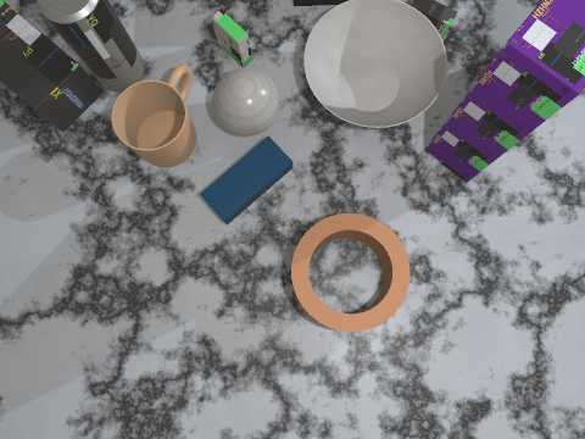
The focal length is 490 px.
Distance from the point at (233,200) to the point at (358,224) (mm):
126 mm
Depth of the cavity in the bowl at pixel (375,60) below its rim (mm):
47 mm
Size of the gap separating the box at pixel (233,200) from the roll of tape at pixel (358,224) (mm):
65 mm
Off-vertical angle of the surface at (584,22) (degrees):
90 deg
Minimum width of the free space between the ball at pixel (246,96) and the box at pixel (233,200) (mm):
6 mm
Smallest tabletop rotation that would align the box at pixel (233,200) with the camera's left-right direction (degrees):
42 deg
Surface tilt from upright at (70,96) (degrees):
0 deg
